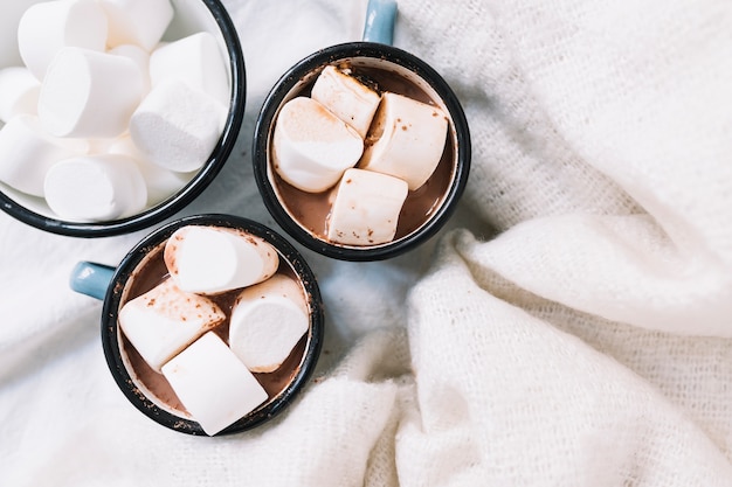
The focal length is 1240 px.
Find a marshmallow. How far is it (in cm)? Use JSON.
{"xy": [218, 259], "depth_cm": 43.9}
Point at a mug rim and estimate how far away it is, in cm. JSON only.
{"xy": [115, 335], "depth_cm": 45.6}
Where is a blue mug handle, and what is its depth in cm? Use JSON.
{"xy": [91, 279], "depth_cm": 46.4}
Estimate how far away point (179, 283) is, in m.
0.446
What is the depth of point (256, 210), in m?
0.500
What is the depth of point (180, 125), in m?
0.441
